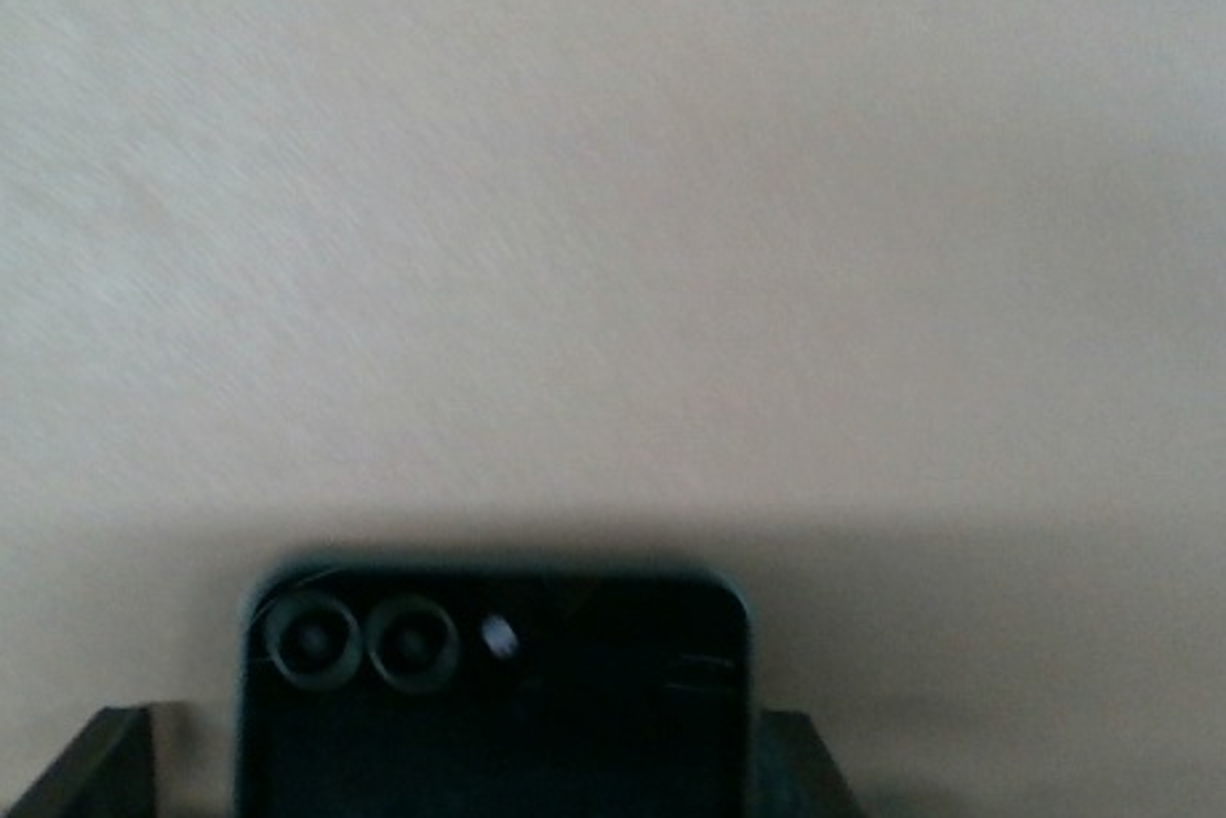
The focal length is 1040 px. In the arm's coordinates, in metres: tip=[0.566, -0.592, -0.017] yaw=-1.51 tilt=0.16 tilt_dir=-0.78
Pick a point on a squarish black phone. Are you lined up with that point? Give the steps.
Squarish black phone: at (491, 763)
Spot straight below the gripper: (455, 735)
Error right in the image ≈ 0.004 m
Error up in the image ≈ 0.003 m
Image right, in the arm's axes = (cos(yaw), sin(yaw)) = (cos(-1.51), sin(-1.51)) = (0.061, -0.998)
Image up, in the arm's axes = (-sin(yaw), cos(yaw)) = (0.998, 0.061)
Move = error right × image right + error up × image up = 0.004 × (0.061, -0.998) + 0.003 × (0.998, 0.061) = (0.003, -0.004) m
Goal = tip + move = (0.566, -0.592) + (0.003, -0.004) = (0.569, -0.596) m
Distance to move = √(0.003² + (-0.004)²) = 0.005 m
Lined up (within 0.02 m)? 0.005 < 0.02, so yes
